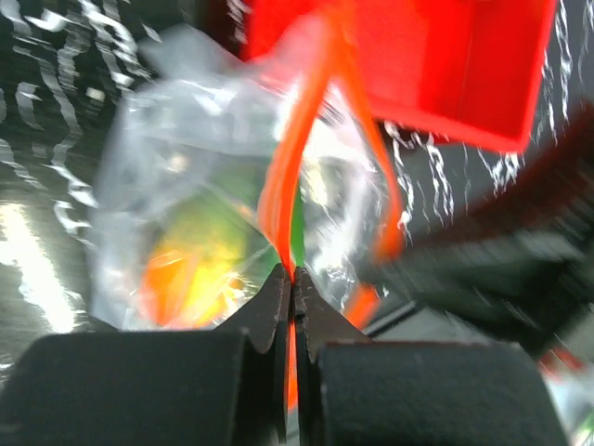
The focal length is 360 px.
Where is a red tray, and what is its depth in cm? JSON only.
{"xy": [452, 67], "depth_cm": 39.1}
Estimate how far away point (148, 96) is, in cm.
26.0
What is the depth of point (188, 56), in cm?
26.6
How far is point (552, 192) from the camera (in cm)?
13.0
